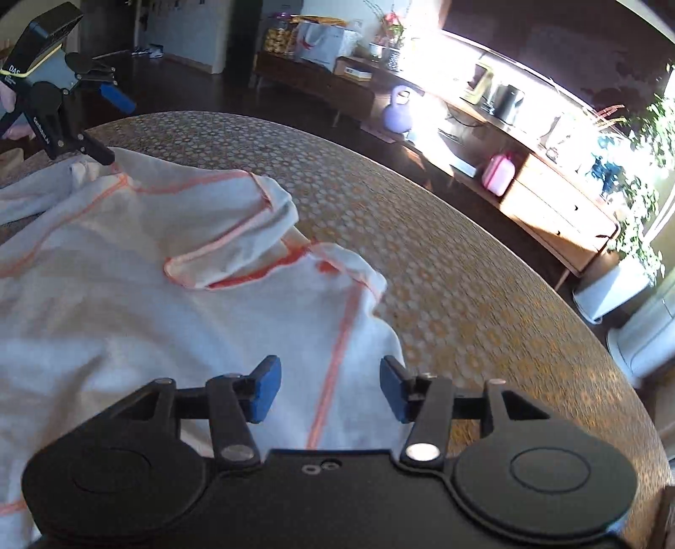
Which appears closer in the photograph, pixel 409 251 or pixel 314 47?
pixel 409 251

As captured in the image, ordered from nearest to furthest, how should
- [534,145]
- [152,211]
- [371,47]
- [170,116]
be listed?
[152,211] < [170,116] < [534,145] < [371,47]

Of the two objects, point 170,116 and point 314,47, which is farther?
point 314,47

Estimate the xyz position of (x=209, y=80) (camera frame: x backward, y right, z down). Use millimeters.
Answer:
(-2089, -1058, -1789)

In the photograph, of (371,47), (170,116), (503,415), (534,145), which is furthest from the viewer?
(371,47)

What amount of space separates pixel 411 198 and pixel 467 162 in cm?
121.8

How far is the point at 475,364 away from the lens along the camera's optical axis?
271mm

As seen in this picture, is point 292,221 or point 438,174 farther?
point 438,174

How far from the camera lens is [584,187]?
989 mm

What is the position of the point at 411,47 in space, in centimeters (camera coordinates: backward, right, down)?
(-129.5, 42.6, -131.9)

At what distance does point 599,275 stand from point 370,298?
4.560ft

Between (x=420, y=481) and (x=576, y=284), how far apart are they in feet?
5.326

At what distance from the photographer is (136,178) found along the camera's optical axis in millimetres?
321

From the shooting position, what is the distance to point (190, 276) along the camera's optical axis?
22.7 centimetres

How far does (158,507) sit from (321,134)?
1.855 m

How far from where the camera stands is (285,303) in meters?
0.246

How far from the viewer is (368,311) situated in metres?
0.250

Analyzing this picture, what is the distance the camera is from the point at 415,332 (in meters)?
0.281

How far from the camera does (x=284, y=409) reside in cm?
19.5

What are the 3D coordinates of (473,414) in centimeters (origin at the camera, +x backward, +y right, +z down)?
(-8.6, 4.4, 3.9)

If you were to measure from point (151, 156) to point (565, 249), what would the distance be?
149.6cm

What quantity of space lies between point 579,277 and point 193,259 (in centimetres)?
150.6

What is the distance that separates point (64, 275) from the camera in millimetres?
203
